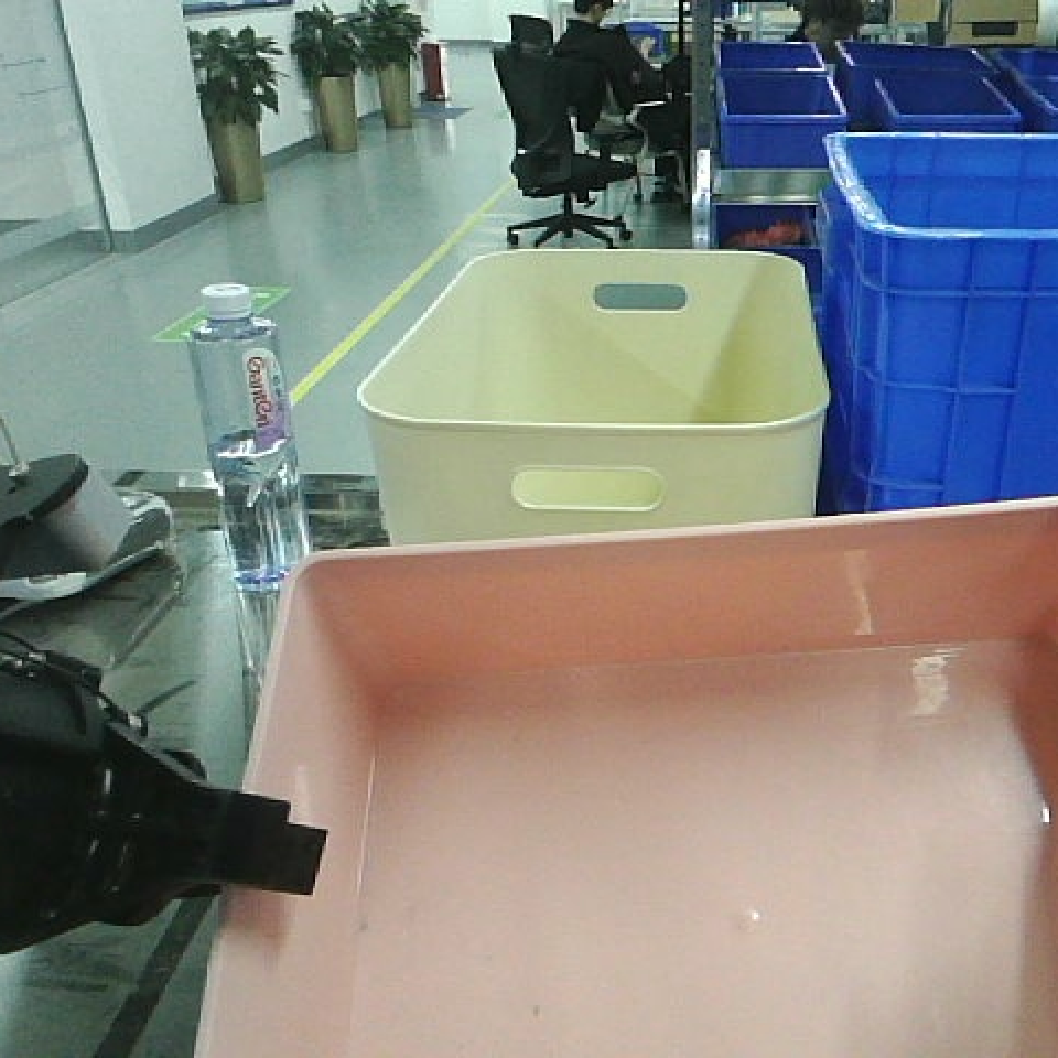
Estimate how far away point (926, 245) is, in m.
0.52
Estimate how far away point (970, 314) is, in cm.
53.0
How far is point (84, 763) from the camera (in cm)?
27.6
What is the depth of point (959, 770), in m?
0.45
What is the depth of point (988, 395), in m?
0.55
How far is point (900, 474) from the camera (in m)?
0.57
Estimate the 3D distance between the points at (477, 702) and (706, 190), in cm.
278.2
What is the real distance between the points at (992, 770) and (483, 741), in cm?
21.3
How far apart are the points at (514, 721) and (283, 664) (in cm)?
11.5
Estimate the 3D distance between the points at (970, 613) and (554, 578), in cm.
17.6
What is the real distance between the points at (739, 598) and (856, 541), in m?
0.06
